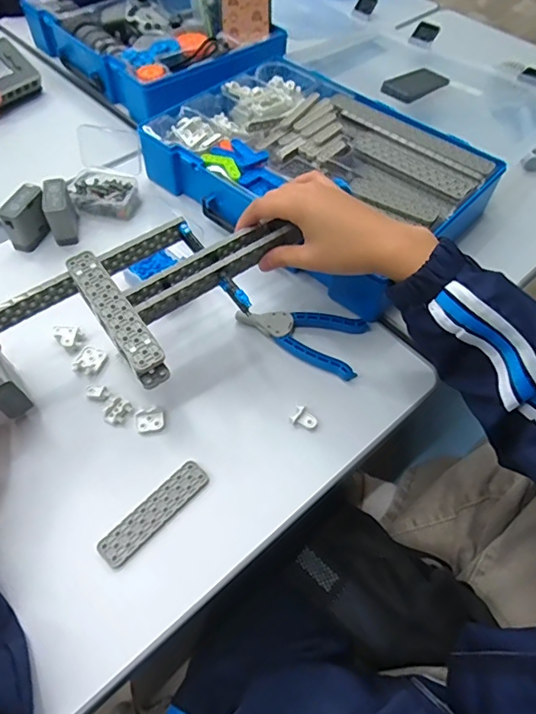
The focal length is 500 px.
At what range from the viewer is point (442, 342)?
386 millimetres

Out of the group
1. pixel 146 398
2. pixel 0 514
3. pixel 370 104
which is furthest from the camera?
pixel 370 104

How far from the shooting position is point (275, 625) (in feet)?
1.584

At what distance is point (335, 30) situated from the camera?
36.26 inches

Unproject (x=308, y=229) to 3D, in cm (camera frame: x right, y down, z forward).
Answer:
(3.4, -10.4, 41.0)

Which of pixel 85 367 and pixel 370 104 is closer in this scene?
pixel 85 367

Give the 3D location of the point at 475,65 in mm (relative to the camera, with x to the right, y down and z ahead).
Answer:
(320, -450, 772)

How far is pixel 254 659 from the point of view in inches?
17.80

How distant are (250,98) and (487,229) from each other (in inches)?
13.85

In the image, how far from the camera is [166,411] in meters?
0.458

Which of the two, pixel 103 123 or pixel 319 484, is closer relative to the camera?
pixel 319 484

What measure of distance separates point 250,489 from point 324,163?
38.3cm

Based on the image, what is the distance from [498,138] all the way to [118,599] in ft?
2.552

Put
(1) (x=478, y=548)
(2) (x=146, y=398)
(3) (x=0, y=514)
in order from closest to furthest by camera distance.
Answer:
1. (3) (x=0, y=514)
2. (2) (x=146, y=398)
3. (1) (x=478, y=548)

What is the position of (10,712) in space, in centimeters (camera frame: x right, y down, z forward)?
(-15.4, 21.2, 29.8)

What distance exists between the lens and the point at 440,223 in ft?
1.722

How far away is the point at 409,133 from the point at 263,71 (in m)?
0.233

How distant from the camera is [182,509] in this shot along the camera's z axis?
0.405 meters

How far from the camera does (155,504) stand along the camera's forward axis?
0.405 metres

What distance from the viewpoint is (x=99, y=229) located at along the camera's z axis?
0.589m

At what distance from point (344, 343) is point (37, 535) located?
322mm

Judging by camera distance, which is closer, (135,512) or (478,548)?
(135,512)

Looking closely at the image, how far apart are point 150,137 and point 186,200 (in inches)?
3.23
